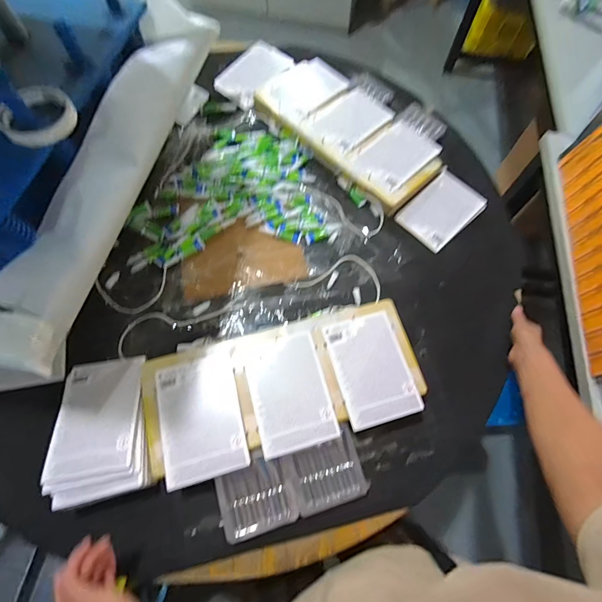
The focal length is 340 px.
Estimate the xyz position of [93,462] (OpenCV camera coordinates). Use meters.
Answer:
(-0.282, 0.221, 0.474)

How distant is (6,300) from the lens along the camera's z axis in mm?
425

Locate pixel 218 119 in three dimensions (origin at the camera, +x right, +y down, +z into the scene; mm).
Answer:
(-190, -422, 793)

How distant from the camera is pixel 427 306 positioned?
624mm

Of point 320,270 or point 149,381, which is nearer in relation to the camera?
point 149,381

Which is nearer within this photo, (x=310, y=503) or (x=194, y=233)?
(x=310, y=503)

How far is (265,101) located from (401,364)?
0.642 meters

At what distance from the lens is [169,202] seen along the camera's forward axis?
0.686 m

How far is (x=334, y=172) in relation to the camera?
72.0cm

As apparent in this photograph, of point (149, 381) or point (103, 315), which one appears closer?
point (149, 381)

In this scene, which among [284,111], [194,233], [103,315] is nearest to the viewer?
[103,315]

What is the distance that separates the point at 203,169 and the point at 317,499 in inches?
25.11

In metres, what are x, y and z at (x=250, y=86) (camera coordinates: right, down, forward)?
(-0.119, -0.514, 0.817)

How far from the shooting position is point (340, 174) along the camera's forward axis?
0.714m

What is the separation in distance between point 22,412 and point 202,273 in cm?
35.1

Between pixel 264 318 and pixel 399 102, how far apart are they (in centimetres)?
60.7

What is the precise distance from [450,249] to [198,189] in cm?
51.9

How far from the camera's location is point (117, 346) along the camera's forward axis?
0.574m

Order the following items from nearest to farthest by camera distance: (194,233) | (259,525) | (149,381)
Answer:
(259,525), (149,381), (194,233)

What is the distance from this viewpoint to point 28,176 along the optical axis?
0.451 metres

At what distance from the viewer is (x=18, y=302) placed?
430mm

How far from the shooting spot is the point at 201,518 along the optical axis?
0.492 meters

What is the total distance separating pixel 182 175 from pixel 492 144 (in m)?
2.076
